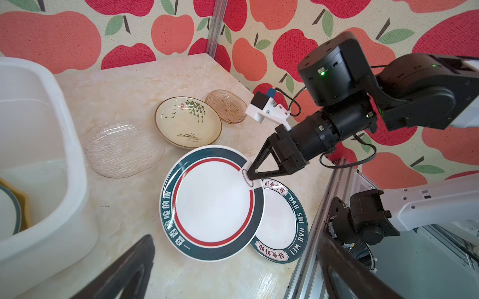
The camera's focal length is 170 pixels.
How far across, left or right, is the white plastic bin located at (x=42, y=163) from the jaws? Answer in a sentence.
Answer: The off-center distance of the white plastic bin from the gripper centerline is 34.5 centimeters left.
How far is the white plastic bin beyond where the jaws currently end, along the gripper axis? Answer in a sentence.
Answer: Looking down the gripper's axis, the fingertips are behind the white plastic bin by 19.9 centimeters.
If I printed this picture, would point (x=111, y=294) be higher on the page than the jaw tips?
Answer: No.
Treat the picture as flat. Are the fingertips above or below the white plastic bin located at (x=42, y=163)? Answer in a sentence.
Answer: The fingertips appear below the white plastic bin located at (x=42, y=163) in the picture.
